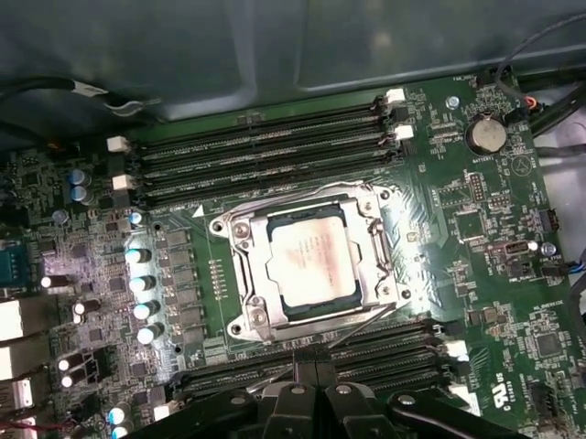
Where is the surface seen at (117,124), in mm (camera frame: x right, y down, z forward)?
(-93, -53, 194)

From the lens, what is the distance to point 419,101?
21.1cm

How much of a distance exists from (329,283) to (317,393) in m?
0.077

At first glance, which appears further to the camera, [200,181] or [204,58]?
[200,181]

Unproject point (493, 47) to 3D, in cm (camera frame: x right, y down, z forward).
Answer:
(10.8, -9.4, 19.2)

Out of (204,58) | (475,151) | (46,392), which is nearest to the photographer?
(204,58)

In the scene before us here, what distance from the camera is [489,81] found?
21.3 centimetres

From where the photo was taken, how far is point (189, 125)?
0.202 m

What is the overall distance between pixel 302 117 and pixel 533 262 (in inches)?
6.10

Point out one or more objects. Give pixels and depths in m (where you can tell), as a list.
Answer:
- coin battery (484, 135): 0.205 m
- silvery cpu cover (248, 270): 0.192 m
- thin wire locking lever (357, 329)

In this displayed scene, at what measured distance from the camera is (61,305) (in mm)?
189

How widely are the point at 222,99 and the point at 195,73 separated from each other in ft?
0.099

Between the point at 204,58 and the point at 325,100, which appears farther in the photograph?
the point at 325,100

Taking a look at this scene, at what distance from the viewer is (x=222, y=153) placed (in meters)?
0.198

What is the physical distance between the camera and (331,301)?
7.66 inches

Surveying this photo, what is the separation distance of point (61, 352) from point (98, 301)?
0.104ft

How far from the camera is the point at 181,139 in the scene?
0.197 m

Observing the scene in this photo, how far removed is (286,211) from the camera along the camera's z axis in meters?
0.194
